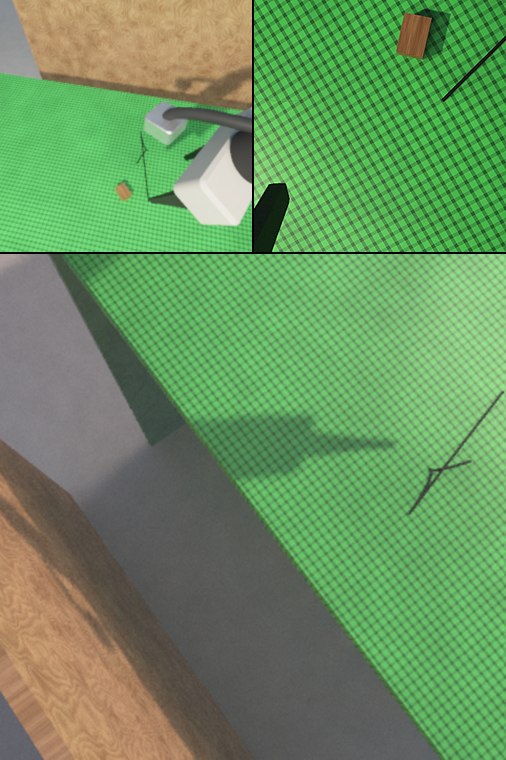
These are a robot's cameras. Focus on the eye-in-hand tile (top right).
estimated 3D distance, the block at pixel (413,36) to the spot at pixel (388,17) = 0.038 metres
the spot at pixel (453,65) distance to camera = 0.307 metres
3D distance between the spot at pixel (296,188) and the spot at pixel (395,32) = 0.182 metres
measured distance the spot at pixel (453,148) to the spot at pixel (453,65) = 0.078 metres
the block at pixel (413,36) camera distance = 0.291 metres
the spot at pixel (395,32) range from camera = 0.313 metres
d(the spot at pixel (500,82), the spot at pixel (414,46)) = 0.087 metres
